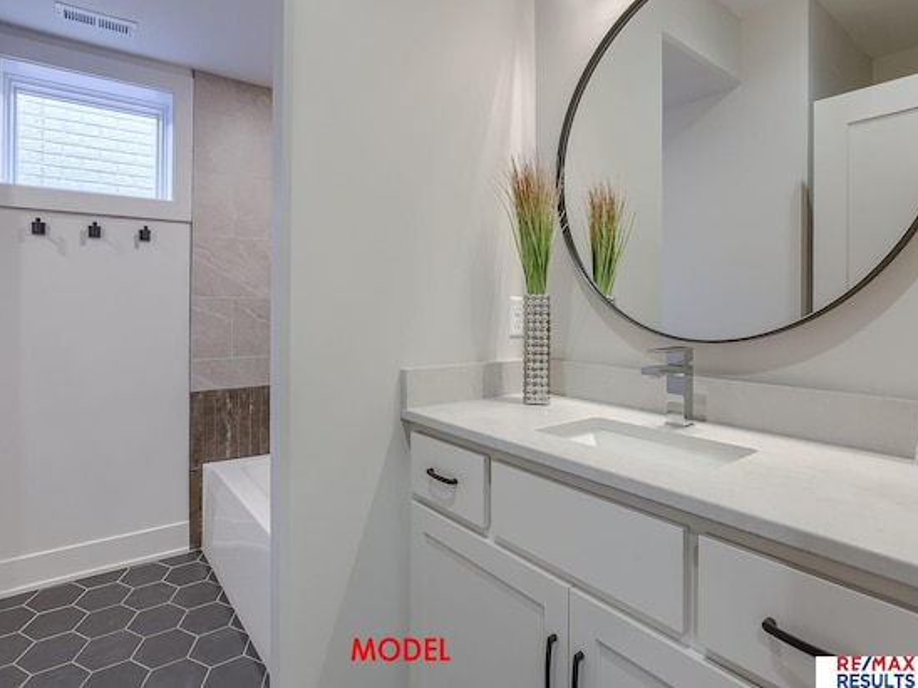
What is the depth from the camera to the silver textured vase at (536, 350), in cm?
143.1
